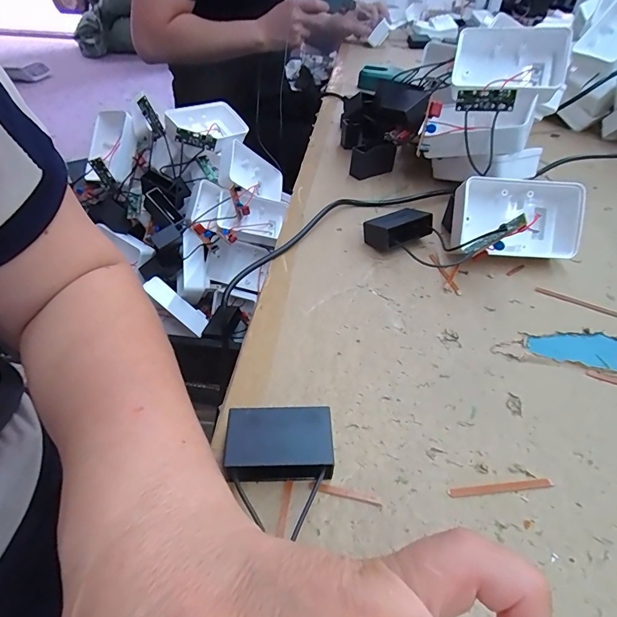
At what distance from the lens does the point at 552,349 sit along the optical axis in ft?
0.789

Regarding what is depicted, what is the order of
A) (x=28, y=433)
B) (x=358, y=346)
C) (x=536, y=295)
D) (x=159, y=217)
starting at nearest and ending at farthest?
(x=358, y=346)
(x=536, y=295)
(x=28, y=433)
(x=159, y=217)

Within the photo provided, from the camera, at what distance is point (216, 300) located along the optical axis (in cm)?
49.0

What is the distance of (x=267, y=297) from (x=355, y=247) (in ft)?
0.300

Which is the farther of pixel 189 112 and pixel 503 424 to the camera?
pixel 189 112

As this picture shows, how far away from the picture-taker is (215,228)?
472 millimetres

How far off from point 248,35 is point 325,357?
0.806 meters

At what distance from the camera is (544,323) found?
0.255m

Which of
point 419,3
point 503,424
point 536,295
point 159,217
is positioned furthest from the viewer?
point 419,3

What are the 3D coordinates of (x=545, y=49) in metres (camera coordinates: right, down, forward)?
(0.208, -0.227, 0.339)

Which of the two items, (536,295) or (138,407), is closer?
(138,407)

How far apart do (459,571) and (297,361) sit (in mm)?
142

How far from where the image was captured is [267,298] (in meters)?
0.266

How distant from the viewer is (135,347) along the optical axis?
0.190 m

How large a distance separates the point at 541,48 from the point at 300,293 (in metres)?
0.316

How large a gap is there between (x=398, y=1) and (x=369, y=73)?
0.824m

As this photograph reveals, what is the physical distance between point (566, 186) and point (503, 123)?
0.261 feet

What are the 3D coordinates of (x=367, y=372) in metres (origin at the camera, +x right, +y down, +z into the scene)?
(0.034, 0.037, 0.223)

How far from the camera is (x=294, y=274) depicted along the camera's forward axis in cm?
28.6

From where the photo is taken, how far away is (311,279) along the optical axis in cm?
28.0

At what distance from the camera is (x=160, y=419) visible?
0.484 feet

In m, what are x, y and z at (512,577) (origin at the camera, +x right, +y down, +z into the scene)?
(0.050, 0.065, 0.094)

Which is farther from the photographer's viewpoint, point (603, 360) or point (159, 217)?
point (159, 217)
